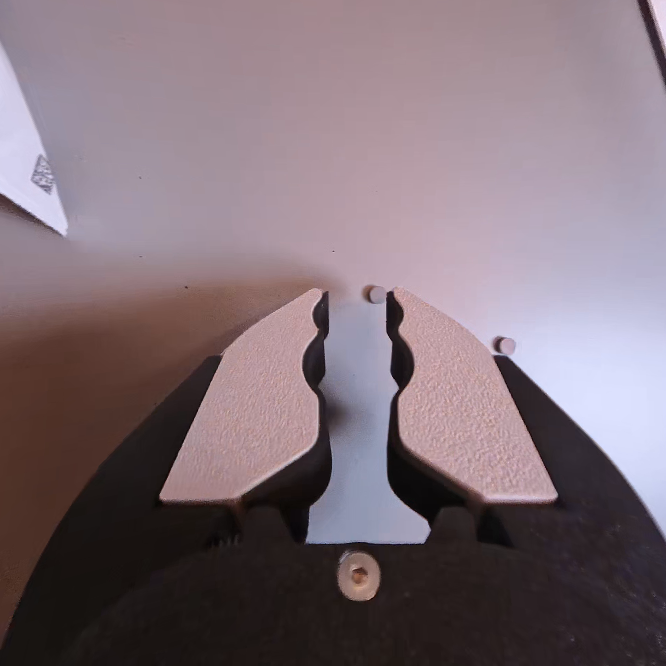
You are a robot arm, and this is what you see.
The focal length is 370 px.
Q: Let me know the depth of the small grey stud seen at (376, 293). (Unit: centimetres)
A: approx. 16.1 cm
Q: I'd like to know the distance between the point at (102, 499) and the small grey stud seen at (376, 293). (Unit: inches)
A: approx. 4.7 in
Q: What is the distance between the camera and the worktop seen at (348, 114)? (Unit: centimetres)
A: approx. 16.3 cm
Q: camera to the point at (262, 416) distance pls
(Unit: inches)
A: approx. 3.1 in
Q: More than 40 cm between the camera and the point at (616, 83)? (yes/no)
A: no
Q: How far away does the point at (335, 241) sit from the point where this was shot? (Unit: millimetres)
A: approx. 163 mm
